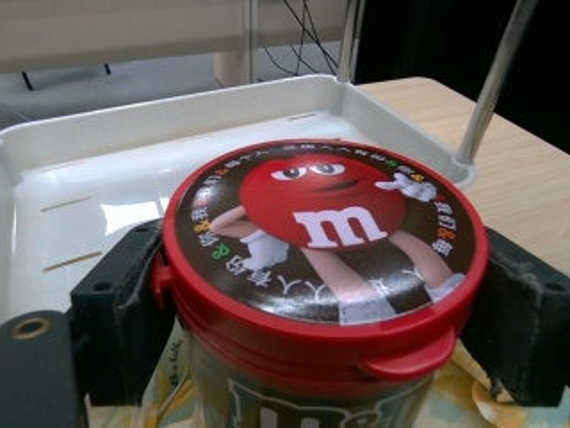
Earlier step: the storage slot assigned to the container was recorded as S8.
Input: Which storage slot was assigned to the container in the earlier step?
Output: The container was assigned to storage slot S8.
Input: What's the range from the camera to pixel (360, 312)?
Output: 6.1 cm
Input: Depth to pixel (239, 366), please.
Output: 6.5 cm
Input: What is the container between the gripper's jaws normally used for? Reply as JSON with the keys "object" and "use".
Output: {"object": "candy container", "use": "holding candy"}
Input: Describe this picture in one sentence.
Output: A dark gripper holds a round container with a red lid showing a red cartoon candy character, with a white tray and a light wooden surface behind it.
